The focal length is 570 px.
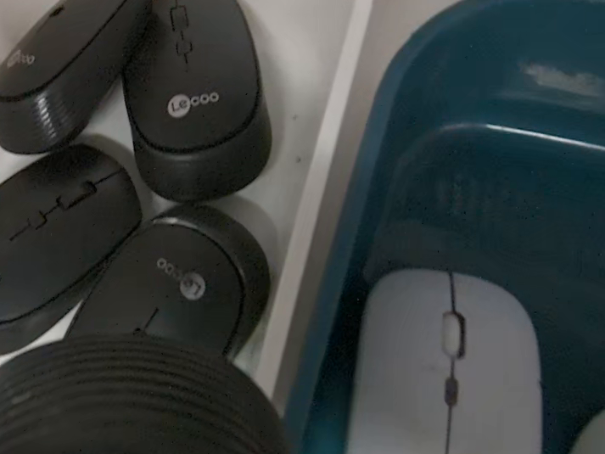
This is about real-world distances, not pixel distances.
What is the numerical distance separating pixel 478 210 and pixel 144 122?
0.439ft

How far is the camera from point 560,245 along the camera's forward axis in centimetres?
25.3

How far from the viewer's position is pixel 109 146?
0.827 feet

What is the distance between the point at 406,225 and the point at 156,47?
12.2 cm

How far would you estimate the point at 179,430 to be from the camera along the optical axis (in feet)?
0.238

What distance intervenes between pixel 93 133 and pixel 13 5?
66 mm

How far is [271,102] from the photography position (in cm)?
26.3

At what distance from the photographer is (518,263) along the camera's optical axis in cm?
25.0

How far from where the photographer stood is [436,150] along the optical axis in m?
0.256

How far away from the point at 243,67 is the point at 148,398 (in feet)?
0.600

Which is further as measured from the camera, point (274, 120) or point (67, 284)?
point (274, 120)

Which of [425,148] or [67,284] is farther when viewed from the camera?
[425,148]

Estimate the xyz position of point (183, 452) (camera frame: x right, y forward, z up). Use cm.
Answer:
(-1.5, 7.0, -2.6)

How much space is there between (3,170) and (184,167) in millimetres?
95

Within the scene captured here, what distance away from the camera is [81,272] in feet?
0.694

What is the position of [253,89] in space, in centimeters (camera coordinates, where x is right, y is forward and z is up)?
(-2.1, 23.5, 5.1)

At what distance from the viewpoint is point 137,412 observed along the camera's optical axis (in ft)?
0.236

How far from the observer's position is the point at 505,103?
0.833 feet

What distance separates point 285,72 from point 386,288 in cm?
10.0

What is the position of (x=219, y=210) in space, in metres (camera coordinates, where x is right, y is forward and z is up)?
(-0.034, 0.230, 0.006)
